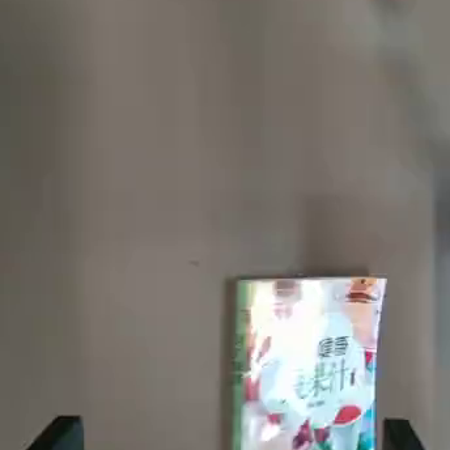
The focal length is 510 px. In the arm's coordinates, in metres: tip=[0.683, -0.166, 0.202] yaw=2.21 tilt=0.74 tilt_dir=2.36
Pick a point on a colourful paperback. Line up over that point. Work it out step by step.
Colourful paperback: pixel (306, 334)
Spot straight below the gripper: (33, 338)
Error right in the image ≈ 0.228 m
Error up in the image ≈ -0.022 m
Image right, in the arm's axes = (cos(yaw), sin(yaw)) = (cos(2.21), sin(2.21)) = (-0.597, 0.803)
Image up, in the arm's axes = (-sin(yaw), cos(yaw)) = (-0.803, -0.597)
Move = error right · image right + error up · image up = 0.228 · (-0.597, 0.803) + (-0.022) · (-0.803, -0.597) = (-0.118, 0.196) m
New position = tip + move = (0.683, -0.166) + (-0.118, 0.196) = (0.565, 0.030) m
Distance to move = √((-0.118)² + 0.196²) = 0.229 m
Lined up to begin with (within 0.02 m)? 0.229 ≥ 0.02, so no
